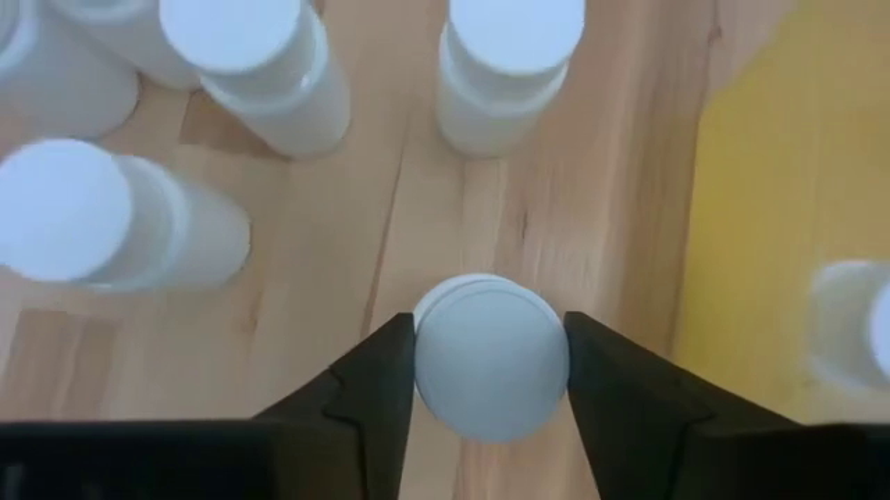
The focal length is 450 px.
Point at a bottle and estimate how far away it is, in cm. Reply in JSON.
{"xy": [113, 228], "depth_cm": 10.9}
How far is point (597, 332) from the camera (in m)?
0.09
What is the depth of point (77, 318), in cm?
17.5
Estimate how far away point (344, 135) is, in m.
0.18
